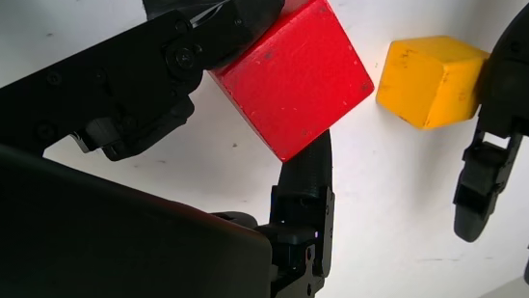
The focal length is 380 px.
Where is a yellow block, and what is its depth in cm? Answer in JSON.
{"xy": [431, 72], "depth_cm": 23.6}
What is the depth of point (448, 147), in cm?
37.0
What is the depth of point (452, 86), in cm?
23.7
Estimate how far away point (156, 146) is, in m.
0.234
